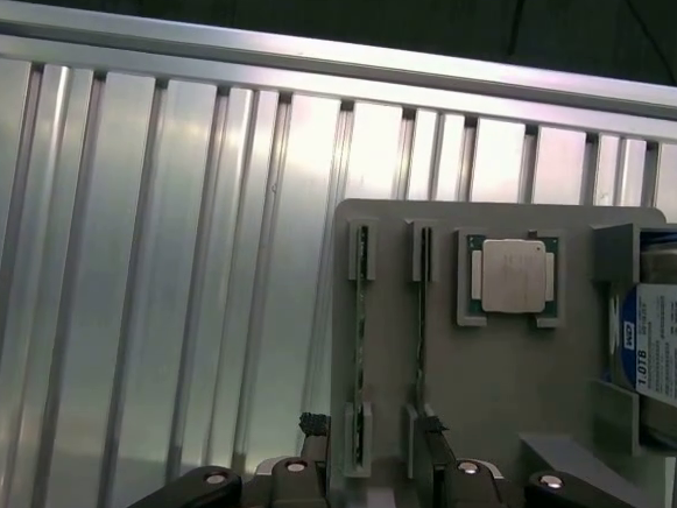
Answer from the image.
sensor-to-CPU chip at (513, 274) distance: 26.7 cm
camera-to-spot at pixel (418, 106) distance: 29.3 cm
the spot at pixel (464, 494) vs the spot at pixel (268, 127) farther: the spot at pixel (268, 127)
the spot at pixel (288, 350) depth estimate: 28.4 cm
